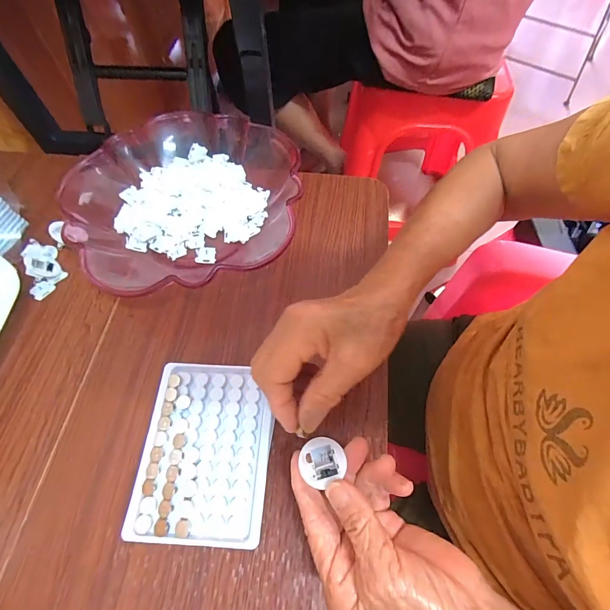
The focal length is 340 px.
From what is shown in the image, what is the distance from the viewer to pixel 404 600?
17.8 centimetres

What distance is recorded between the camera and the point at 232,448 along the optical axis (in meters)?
0.271

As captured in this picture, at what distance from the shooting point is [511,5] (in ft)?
1.681

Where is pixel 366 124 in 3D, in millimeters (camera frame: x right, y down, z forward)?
(131, -387, 727)

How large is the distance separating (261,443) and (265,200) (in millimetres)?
270

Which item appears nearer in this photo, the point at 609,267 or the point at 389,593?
the point at 389,593

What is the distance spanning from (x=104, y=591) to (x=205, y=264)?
0.953 feet

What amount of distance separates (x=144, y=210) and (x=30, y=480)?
287 mm

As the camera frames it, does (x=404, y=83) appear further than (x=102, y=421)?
Yes

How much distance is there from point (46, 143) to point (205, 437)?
56.4 cm

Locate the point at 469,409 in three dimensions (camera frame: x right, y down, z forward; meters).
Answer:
(0.152, 0.097, 0.314)

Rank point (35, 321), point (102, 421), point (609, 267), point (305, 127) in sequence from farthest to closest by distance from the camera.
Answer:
point (305, 127) > point (35, 321) > point (102, 421) > point (609, 267)

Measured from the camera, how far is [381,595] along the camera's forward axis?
180 mm

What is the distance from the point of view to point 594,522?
18.7cm

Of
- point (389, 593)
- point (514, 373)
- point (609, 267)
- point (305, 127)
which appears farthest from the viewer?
point (305, 127)

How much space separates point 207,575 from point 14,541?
15.4 centimetres

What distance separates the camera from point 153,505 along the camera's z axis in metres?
0.248

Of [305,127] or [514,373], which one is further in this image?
[305,127]

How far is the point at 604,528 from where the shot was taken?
0.183 metres

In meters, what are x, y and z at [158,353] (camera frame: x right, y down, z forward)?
(-0.147, 0.049, 0.339)

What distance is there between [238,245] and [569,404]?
327mm

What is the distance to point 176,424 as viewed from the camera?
27.5cm

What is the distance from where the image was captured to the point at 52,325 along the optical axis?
1.152 ft
